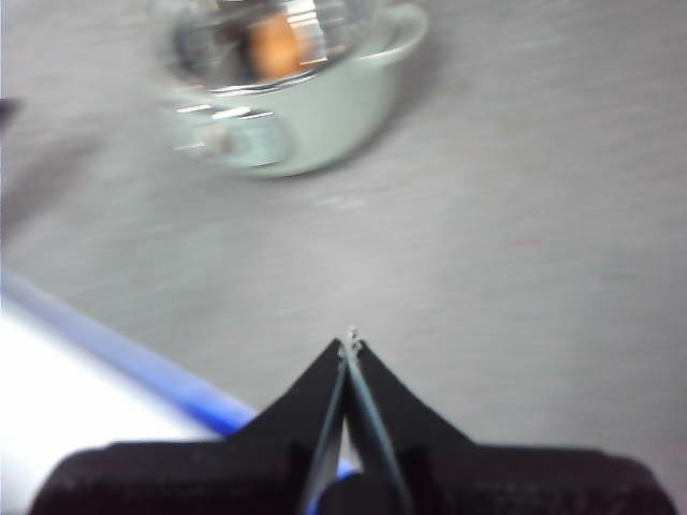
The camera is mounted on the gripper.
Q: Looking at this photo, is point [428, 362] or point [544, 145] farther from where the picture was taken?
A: point [544, 145]
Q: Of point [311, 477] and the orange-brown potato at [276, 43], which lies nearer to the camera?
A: point [311, 477]
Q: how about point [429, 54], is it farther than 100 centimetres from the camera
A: no
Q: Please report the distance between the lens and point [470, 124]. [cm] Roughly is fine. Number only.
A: 54
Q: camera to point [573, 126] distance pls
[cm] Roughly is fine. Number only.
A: 52
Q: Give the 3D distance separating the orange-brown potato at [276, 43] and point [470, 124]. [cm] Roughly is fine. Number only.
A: 22
